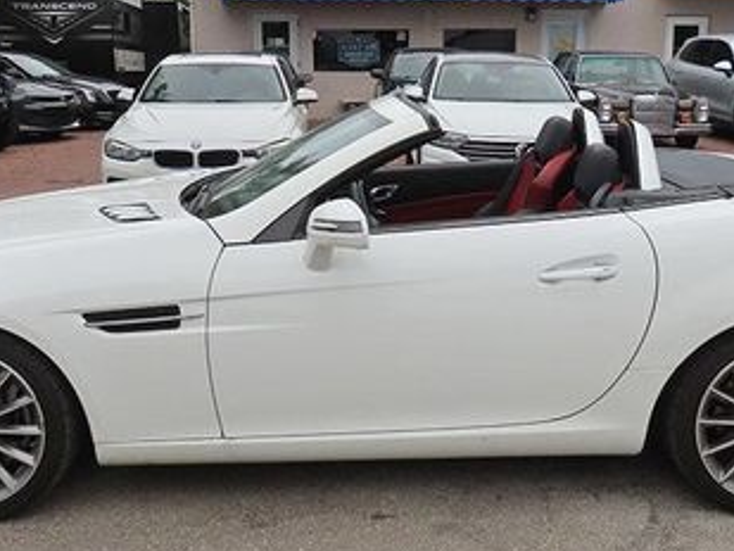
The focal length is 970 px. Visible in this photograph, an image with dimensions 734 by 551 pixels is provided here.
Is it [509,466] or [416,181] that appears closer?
[509,466]

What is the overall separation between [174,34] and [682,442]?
21.8m

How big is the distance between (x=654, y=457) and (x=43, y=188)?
864 centimetres

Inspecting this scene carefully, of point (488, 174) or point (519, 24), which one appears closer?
point (488, 174)

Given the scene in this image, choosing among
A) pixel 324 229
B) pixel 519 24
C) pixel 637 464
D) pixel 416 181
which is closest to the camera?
pixel 324 229

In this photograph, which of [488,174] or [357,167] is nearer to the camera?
[357,167]

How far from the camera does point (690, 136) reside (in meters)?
13.2

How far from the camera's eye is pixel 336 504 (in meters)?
3.39

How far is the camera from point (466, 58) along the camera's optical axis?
393 inches

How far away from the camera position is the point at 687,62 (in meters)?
15.9

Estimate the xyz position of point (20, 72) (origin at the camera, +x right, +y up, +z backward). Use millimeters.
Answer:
(-6072, 3572, -17029)

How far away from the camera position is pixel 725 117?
47.4ft

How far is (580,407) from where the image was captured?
3230 millimetres

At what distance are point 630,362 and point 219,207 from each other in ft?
4.92

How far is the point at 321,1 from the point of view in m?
19.6

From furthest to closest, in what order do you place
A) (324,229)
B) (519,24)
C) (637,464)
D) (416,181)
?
(519,24) > (416,181) > (637,464) > (324,229)

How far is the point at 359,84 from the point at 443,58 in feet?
34.0

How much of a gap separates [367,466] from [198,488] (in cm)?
63

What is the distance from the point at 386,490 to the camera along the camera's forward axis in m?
3.49

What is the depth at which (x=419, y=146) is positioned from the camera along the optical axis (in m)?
3.39

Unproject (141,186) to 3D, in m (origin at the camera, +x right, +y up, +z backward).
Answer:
(-0.97, 0.39, -4.18)

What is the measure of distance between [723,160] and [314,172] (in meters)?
1.73

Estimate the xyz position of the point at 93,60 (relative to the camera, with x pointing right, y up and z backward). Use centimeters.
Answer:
(-593, 469, -2107)
